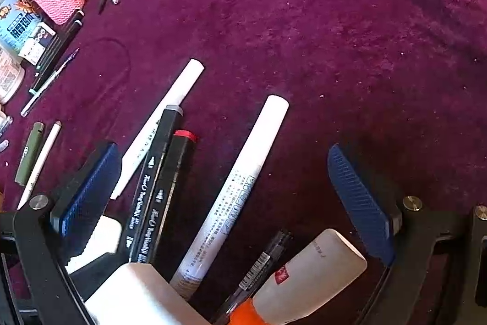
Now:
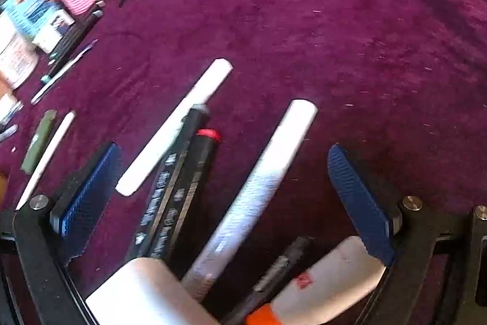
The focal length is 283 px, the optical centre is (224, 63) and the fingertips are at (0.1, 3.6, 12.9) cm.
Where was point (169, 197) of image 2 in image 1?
[150, 199]
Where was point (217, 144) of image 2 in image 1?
[193, 144]
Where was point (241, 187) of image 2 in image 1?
[222, 186]
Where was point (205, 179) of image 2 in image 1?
[183, 180]
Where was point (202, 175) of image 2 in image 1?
[178, 176]
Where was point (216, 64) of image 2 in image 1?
[191, 65]
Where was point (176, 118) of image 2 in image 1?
[154, 120]
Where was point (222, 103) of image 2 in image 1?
[198, 102]
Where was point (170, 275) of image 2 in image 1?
[160, 277]
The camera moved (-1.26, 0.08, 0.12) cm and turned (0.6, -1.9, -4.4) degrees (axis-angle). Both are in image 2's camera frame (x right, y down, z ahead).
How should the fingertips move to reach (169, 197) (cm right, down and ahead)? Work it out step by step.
Match in image 1: (150, 199)
Lens distortion: too large to triangulate
Estimated depth ≈ 15.3 cm
Right of the camera ≈ -3.3 cm
Down from the camera ≈ 7.9 cm
From the fingertips = (right, down, depth) − fingertips = (-3.3, 7.9, 15.3) − (0.1, 3.6, 12.9) = (-3.4, 4.3, 2.4) cm
Between the fingers? no
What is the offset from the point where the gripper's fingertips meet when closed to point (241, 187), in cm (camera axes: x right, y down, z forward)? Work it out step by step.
Match in image 1: (222, 186)
Lens distortion: too large to triangulate
Estimated depth ≈ 15.6 cm
Right of the camera ≈ 1.0 cm
Down from the camera ≈ 7.3 cm
From the fingertips = (right, down, depth) − fingertips = (1.0, 7.3, 15.6) − (0.1, 3.6, 12.9) = (0.9, 3.7, 2.7) cm
Between the fingers? no
